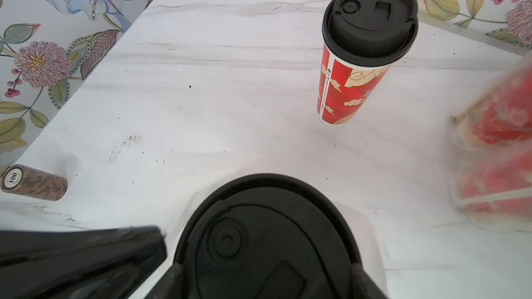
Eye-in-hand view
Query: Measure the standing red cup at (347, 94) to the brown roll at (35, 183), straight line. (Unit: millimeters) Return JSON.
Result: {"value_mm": 464}
